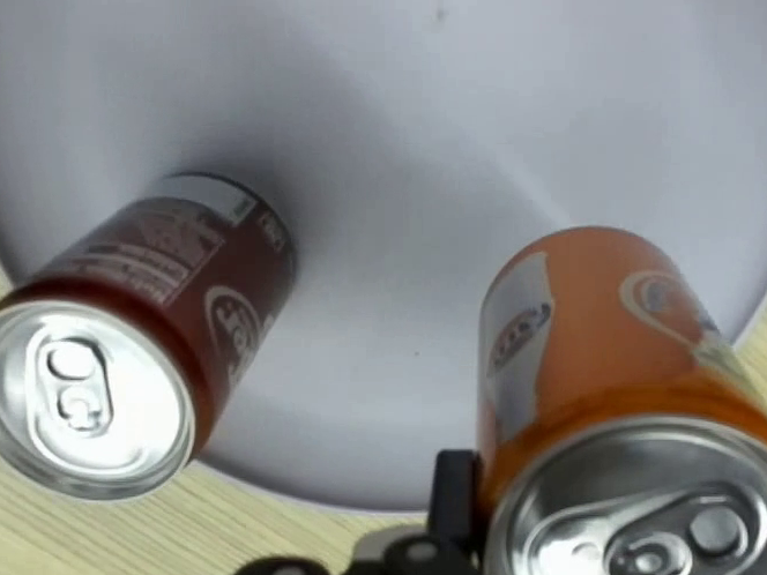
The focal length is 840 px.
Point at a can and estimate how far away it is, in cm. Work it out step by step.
Location: (117, 344)
Endpoints: (59, 255), (219, 415)
Span in the image = sqrt((219 - 59)^2 + (415 - 255)^2) = 226 px
Actual span ≈ 5.2 cm
Depth = focal length * actual span / span in the image = 840 * 5.2 / 226 = 19.3 cm
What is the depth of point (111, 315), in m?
0.185
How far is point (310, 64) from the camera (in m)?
0.256
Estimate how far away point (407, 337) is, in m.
0.300
